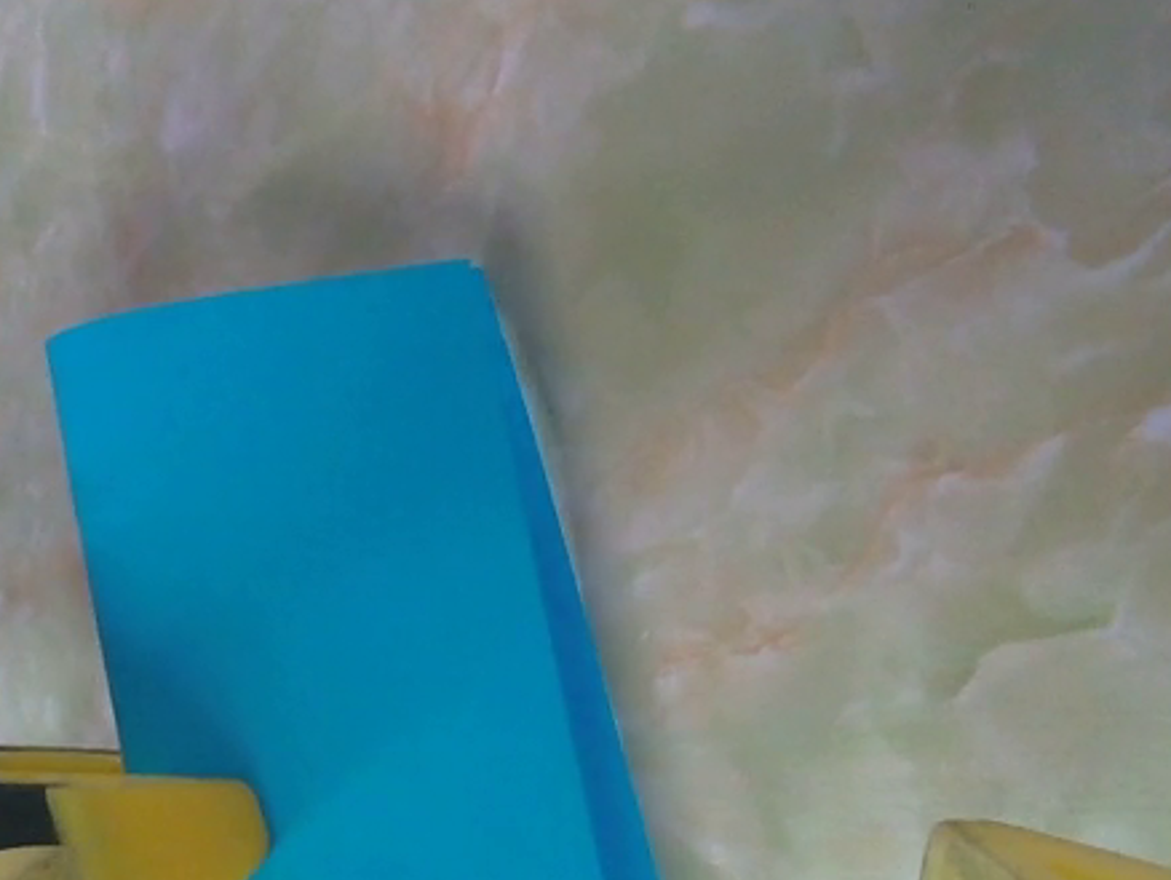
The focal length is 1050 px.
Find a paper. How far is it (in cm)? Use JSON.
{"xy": [340, 608], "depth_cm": 19.7}
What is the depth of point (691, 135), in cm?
20.0
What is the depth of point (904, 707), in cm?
17.5
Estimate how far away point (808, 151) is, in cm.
18.4
